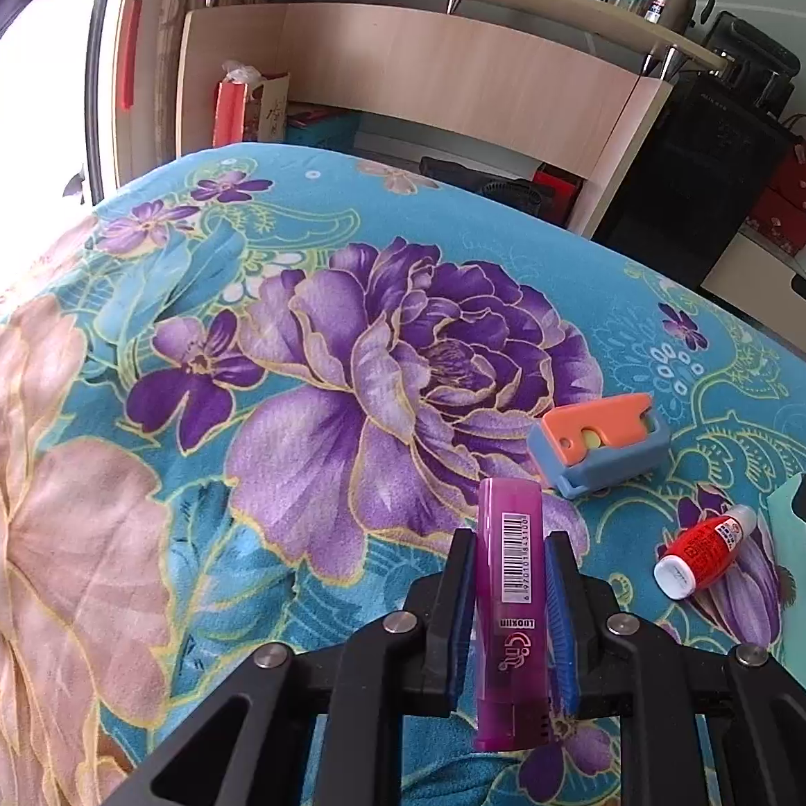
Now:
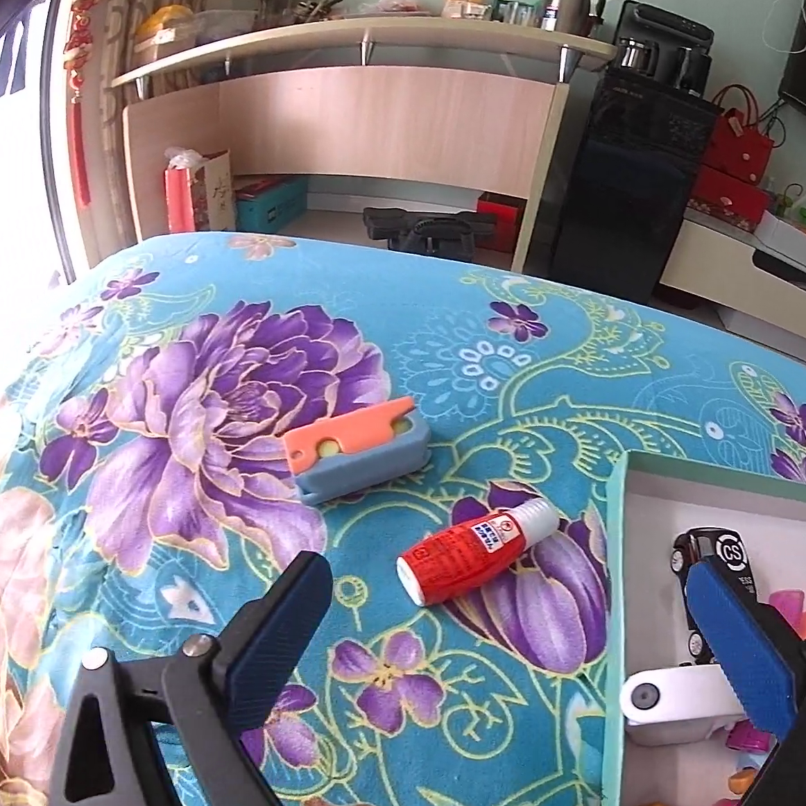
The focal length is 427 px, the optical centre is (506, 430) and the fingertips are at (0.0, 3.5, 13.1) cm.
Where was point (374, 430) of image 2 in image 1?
[629, 425]
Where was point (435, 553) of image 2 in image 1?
[701, 552]
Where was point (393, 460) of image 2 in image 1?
[647, 458]
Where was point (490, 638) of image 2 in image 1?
[717, 625]
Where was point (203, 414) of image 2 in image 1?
[398, 369]
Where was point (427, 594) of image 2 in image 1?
[696, 589]
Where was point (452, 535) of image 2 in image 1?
[705, 535]
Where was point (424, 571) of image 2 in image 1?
[698, 569]
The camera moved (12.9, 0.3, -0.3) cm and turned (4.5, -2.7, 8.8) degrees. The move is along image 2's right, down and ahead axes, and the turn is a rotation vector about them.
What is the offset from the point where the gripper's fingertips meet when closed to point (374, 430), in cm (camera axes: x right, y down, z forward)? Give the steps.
In image 1: (629, 425)
Lens distortion: small
With the camera's turn undone = (629, 425) rotated by (-4.5, 2.7, -8.8) degrees = (651, 438)
Shift in x = 651 - 374 = 277 px
Pixels from centre = 651 - 506 = 145 px
Depth = (focal length × move right - pixels from centre × move ahead) / shift = (427 × 12.9 - 145 × (-0.3)) / 277 = (5508.3 - (-43.5)) / 277 = 5551.8 / 277 = 20.0 cm
Right of the camera ≈ -6.4 cm
Down from the camera ≈ 0.0 cm
Offset = (right, down, depth) - fingertips = (-6.4, 0.0, 20.0) - (0.0, 3.5, 13.1) = (-6.4, -3.5, 6.9) cm
Between the fingers? no
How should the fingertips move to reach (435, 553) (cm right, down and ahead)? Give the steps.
In image 1: (701, 552)
Lens distortion: too large to triangulate
Estimated depth ≈ 16.1 cm
Right of the camera ≈ -2.7 cm
Down from the camera ≈ 4.8 cm
Offset = (right, down, depth) - fingertips = (-2.7, 4.8, 16.1) - (0.0, 3.5, 13.1) = (-2.7, 1.3, 3.0) cm
Between the fingers? no
